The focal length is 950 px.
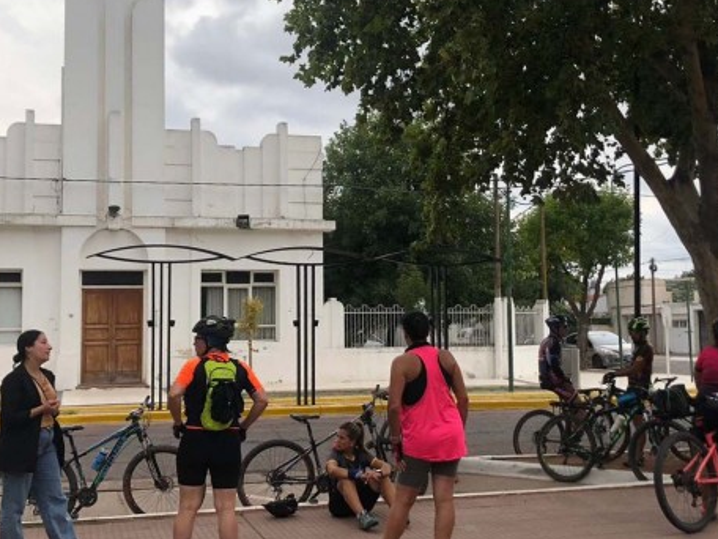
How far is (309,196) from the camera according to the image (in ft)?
87.0

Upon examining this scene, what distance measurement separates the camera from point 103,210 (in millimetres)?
24958

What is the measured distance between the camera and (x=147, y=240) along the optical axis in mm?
25264

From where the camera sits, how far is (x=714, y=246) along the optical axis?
11.2 meters

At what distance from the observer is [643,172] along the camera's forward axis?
11570 millimetres

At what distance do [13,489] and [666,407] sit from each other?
6.29m

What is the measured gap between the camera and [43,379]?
6950 millimetres

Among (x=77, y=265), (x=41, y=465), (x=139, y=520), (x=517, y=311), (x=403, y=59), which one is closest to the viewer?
(x=41, y=465)

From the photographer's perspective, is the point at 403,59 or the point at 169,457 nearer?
the point at 169,457

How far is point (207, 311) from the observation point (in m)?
26.2

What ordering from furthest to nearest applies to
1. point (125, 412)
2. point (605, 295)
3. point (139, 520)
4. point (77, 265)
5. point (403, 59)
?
1. point (605, 295)
2. point (77, 265)
3. point (125, 412)
4. point (403, 59)
5. point (139, 520)

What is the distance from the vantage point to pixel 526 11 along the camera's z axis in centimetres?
1043

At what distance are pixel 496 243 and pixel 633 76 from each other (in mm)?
20027

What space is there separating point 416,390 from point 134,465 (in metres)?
3.56

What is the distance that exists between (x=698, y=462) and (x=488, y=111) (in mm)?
4609

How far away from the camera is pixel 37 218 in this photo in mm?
24328

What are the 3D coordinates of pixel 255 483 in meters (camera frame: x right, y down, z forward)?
(-0.99, 2.05, 9.11)

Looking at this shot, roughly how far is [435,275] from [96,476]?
326 inches

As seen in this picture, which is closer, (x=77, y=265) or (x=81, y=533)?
(x=81, y=533)

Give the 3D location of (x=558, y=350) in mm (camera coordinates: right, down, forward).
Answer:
(2319, 943, 11048)

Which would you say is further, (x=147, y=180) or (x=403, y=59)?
(x=147, y=180)

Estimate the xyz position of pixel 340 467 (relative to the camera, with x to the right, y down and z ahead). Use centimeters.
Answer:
(-16, 172, 825)

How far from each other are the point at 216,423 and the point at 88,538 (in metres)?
2.25
